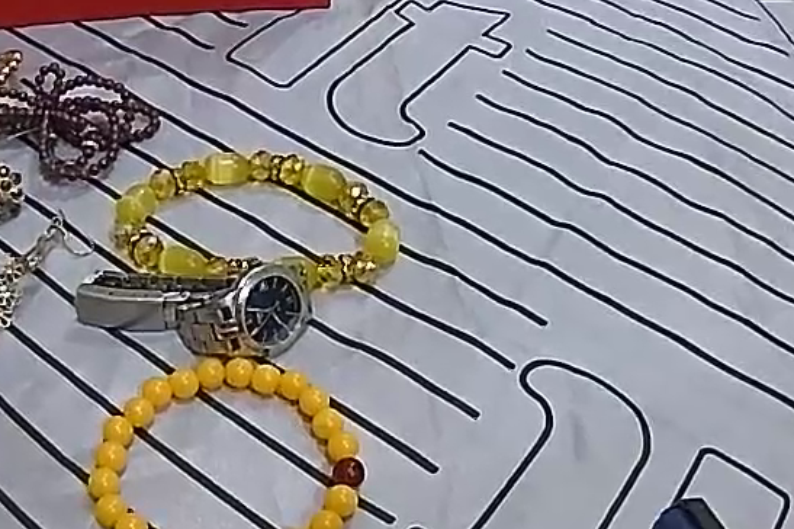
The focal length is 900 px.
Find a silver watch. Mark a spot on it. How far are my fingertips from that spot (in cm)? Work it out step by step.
Where the fingertips would meet: at (318, 527), depth ≈ 12.9 cm
Silver watch: at (253, 313), depth ≈ 23.2 cm
Forward = object depth - fingertip depth = 23.2 - 12.9 = 10.3 cm
Right of the fingertips ≈ -1.6 cm
Down from the fingertips ≈ -2.8 cm
Straight-line distance = √(forward² + right² + down²) = √(10.3² + (-1.6)² + (-2.8)²) = 10.8 cm
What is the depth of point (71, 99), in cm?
29.4
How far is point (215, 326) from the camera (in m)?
0.230
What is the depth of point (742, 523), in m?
0.202
